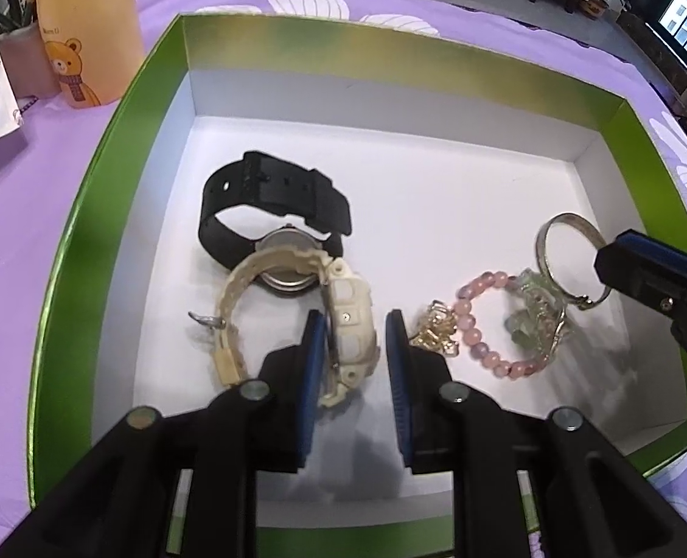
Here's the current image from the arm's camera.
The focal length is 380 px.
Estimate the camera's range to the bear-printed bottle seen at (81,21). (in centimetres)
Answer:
13.7 centimetres
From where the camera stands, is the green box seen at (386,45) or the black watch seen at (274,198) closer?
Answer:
The black watch
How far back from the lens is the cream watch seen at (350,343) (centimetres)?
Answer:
12.3 centimetres
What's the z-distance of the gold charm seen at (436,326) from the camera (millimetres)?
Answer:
160 millimetres
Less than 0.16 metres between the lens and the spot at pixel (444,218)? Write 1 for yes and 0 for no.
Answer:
0
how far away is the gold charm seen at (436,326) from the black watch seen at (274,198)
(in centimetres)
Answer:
9.1 centimetres
